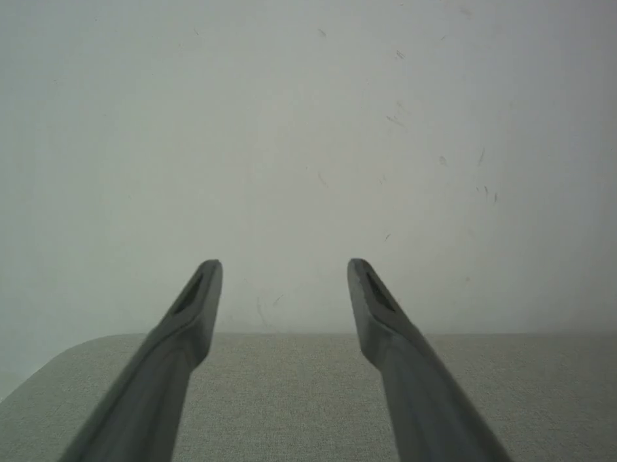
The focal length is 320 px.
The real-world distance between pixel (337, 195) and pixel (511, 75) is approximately 33 cm.
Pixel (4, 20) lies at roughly 47 cm from the camera.
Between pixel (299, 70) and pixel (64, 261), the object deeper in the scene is pixel (64, 261).
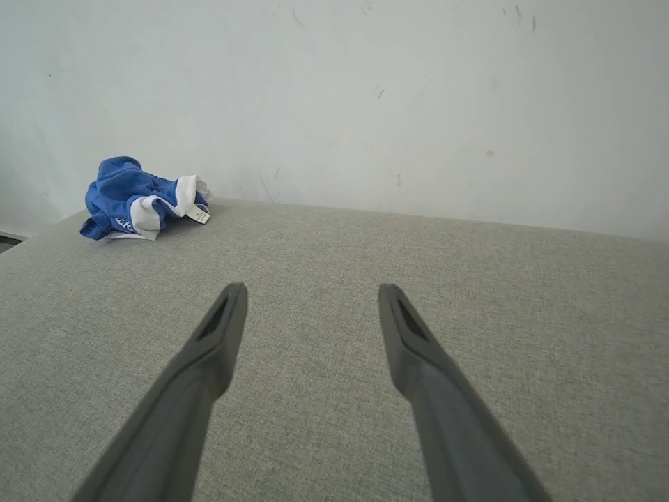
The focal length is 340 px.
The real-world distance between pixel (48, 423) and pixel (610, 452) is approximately 34 cm.
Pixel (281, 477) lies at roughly 18 cm from the camera.
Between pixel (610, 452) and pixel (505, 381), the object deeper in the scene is pixel (505, 381).
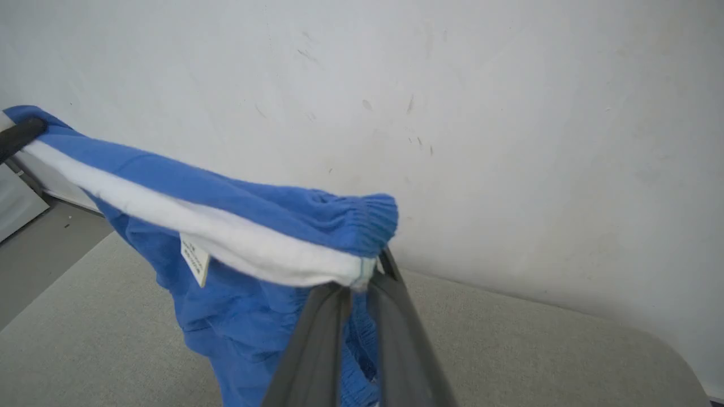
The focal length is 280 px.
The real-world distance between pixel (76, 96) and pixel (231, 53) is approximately 56 cm.
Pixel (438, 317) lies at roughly 41 cm from the camera.
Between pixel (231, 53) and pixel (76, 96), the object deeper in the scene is pixel (76, 96).
